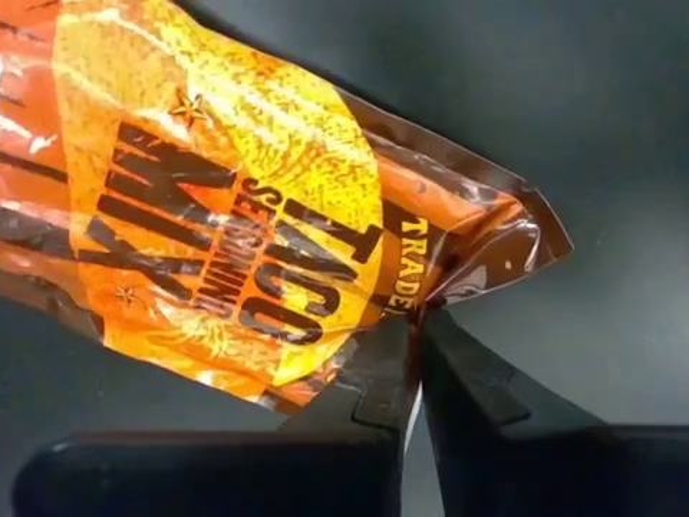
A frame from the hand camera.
Prompt: How far does pixel (x=335, y=55) lie from the point of view of this shot?
A) 3.6 inches
B) 5.8 inches
Response: A) 3.6 inches

Prompt: Estimate how far from the lens pixel (x=401, y=387) is.
A) 1.9 inches
B) 2.8 inches
C) 4.1 inches
D) 6.1 inches
Response: B) 2.8 inches

Prompt: I want to know how far pixel (x=66, y=173) is from the camera.
A) 18.6 inches
B) 3.9 inches
C) 6.5 inches
D) 11.0 inches
Response: B) 3.9 inches

Prompt: Estimate the camera's range to pixel (x=590, y=352).
A) 7.5 inches
B) 4.3 inches
C) 22.4 inches
D) 12.9 inches
Response: B) 4.3 inches

